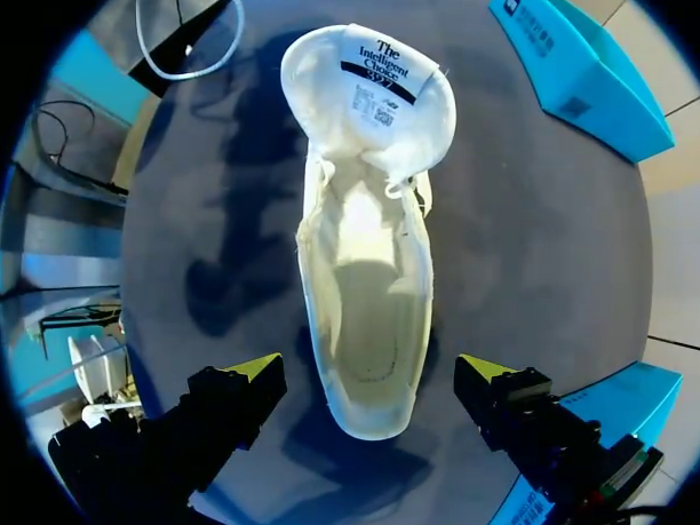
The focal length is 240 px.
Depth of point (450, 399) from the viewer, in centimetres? About 20.9cm.
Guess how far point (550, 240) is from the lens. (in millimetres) About 205mm.
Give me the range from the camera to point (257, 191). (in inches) About 9.3in.
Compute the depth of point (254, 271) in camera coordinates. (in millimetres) About 233mm.
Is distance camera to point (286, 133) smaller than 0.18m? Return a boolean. False
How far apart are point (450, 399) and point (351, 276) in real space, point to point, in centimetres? About 16.8cm.
